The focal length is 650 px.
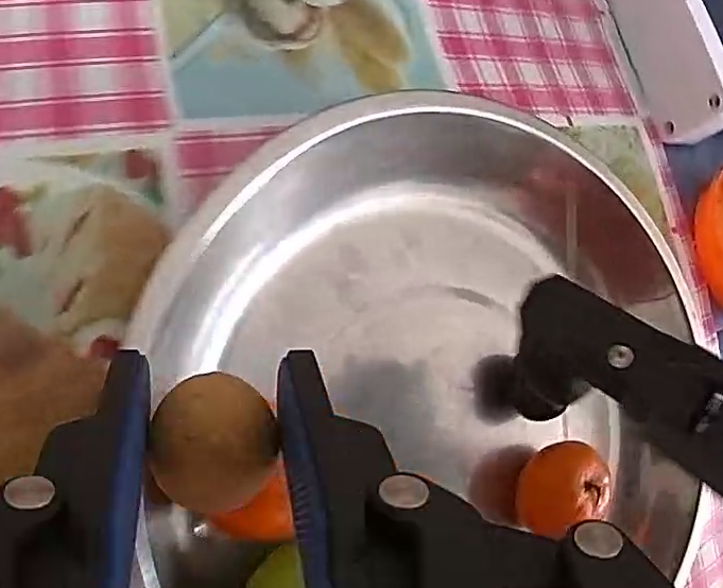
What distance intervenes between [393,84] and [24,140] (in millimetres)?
140

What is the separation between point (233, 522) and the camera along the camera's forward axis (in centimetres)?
16.0

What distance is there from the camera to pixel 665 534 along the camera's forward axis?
23.6 centimetres

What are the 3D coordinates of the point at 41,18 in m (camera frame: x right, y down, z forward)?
(-0.107, -0.094, 0.188)

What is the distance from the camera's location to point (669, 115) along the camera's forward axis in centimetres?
31.3

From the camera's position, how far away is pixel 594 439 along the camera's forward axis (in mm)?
252

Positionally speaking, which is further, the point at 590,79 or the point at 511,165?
the point at 590,79

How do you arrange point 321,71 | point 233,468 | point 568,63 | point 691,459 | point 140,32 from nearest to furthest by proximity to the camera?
point 691,459
point 233,468
point 140,32
point 321,71
point 568,63

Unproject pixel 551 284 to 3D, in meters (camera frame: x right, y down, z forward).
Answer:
(0.051, -0.001, 0.171)

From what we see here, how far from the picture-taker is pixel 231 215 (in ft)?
0.567

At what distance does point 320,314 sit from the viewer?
0.211 metres

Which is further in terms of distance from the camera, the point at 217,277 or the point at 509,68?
the point at 509,68

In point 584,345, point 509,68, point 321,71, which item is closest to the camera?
point 584,345

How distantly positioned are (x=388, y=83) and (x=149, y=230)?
0.113m

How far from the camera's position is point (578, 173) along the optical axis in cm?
23.9

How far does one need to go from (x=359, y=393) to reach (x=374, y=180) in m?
0.070

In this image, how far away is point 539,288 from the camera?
0.564ft

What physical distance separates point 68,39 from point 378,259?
0.131 meters

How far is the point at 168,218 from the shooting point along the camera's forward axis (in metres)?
0.195

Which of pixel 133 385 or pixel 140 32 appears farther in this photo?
pixel 140 32

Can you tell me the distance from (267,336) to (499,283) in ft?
0.309

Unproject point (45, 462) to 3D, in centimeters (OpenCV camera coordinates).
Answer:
(-4.3, 2.5, 8.2)

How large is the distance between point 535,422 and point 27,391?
0.179m
